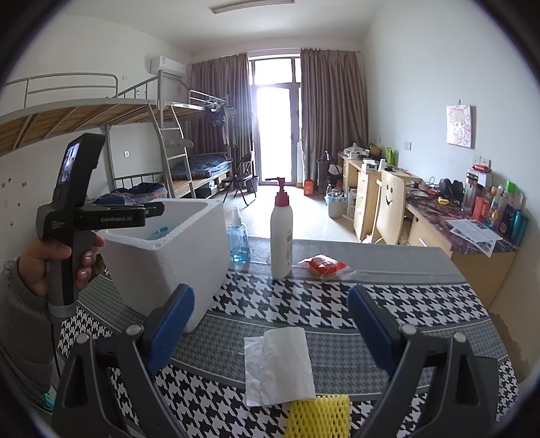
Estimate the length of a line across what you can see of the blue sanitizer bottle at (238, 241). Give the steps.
True size ≈ 12.6 cm
Opposite edges: (235, 207), (240, 263)
Apparent size = √((240 − 235)² + (263 − 207)²) = 56 px
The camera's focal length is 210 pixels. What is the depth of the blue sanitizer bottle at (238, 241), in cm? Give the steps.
Distance from the camera = focal length × true size ÷ apparent size = 210 × 12.6 ÷ 56 = 47.2 cm
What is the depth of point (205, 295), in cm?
31.7
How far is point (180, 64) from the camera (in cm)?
263.8
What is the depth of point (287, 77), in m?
3.10
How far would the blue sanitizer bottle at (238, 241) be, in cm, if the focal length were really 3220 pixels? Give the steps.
Distance from the camera = focal length × true size ÷ apparent size = 3220 × 12.6 ÷ 56 = 724.5 cm
